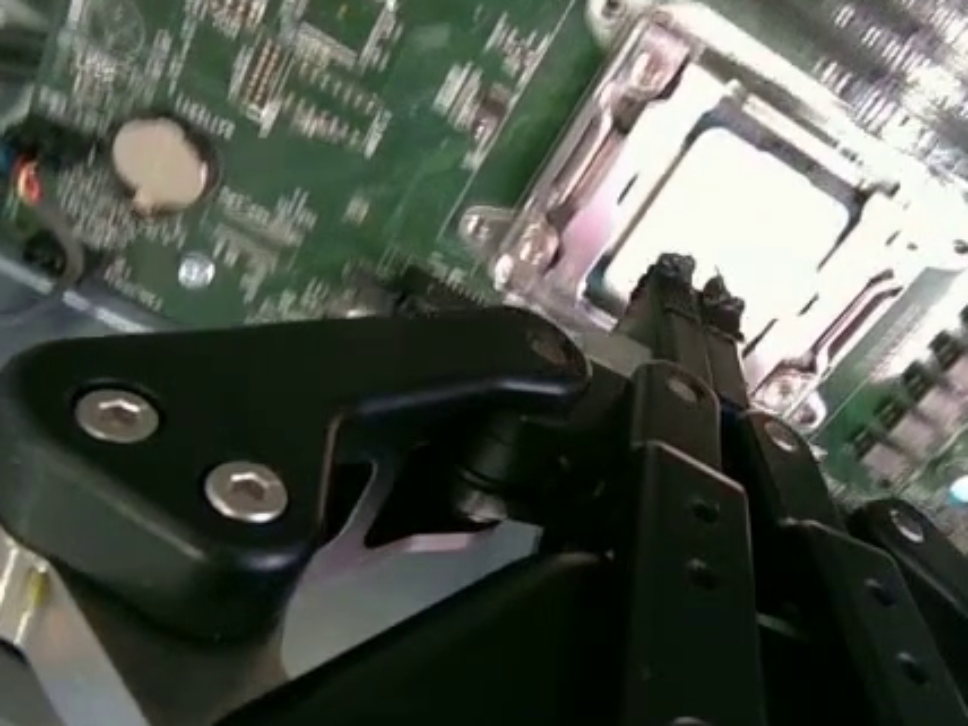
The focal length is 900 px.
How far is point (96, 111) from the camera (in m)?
0.193
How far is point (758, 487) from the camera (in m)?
0.111
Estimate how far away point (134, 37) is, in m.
0.184
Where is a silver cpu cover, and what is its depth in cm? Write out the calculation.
Position in the image: (704, 152)
Edges: (563, 134), (908, 282)
Apparent span = sqrt((908 - 563)**2 + (282 - 134)**2) = 375 px
Physical span ~ 8.4 cm
Depth = focal length * physical span / apparent span = 900 * 8.4 / 375 = 20.2 cm
